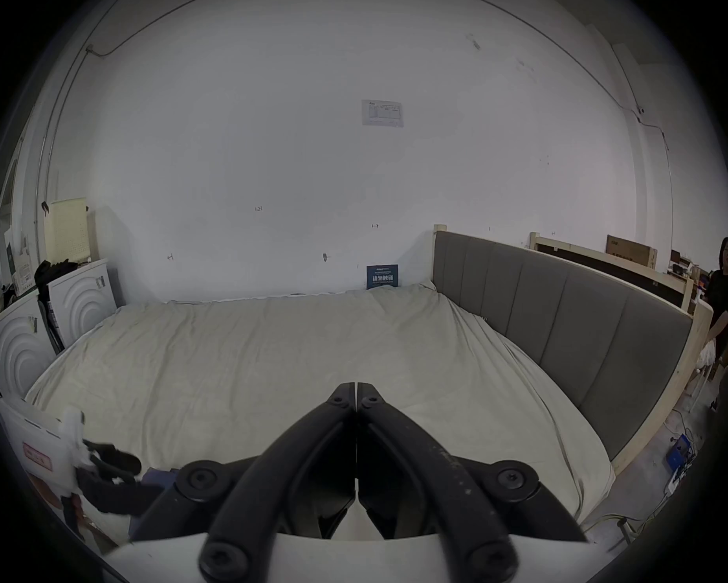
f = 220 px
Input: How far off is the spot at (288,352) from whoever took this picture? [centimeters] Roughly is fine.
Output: 62 centimeters
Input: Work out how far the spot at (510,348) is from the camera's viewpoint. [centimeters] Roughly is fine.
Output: 53 centimeters
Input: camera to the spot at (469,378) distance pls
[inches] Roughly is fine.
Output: 19 inches
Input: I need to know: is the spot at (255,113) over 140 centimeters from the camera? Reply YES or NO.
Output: NO
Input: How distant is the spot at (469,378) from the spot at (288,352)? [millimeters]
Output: 500 millimeters
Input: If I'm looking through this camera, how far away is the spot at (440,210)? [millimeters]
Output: 1156 millimeters
